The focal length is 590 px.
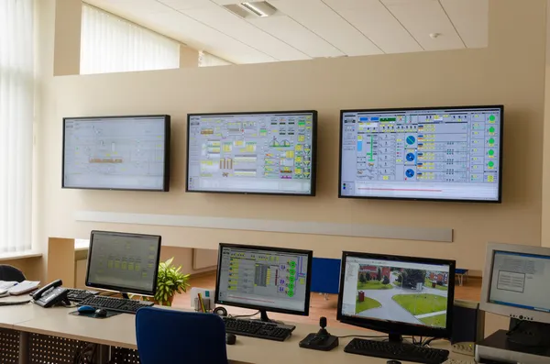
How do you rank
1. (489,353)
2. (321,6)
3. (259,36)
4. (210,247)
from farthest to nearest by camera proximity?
(259,36), (321,6), (210,247), (489,353)

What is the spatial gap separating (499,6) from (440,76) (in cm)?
57

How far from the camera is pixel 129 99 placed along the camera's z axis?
16.3 feet

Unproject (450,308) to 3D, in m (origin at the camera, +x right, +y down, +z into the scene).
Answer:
(0.81, 0.59, 2.73)

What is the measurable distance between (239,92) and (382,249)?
161cm

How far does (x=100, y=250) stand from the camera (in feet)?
12.2

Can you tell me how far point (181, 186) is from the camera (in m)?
4.73

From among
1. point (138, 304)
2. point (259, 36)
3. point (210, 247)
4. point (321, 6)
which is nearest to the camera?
point (138, 304)

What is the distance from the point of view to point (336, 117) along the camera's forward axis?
425 centimetres

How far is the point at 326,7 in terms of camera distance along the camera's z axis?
19.1ft

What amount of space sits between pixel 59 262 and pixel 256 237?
2.15m

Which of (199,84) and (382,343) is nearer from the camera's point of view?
(382,343)

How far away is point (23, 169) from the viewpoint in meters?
5.28

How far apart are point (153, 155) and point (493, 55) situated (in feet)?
8.64

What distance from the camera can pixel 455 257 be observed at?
3.95m

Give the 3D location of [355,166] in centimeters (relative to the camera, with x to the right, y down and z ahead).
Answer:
(56, -11, 411)

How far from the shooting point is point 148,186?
4.73 m

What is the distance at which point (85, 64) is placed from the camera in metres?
6.27

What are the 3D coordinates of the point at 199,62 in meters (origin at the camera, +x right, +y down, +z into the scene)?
(-1.05, -1.66, 8.20)

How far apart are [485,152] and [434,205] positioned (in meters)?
0.49

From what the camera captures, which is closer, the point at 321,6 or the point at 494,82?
the point at 494,82

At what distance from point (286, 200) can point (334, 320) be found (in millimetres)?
2145

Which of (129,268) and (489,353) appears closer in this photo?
(489,353)
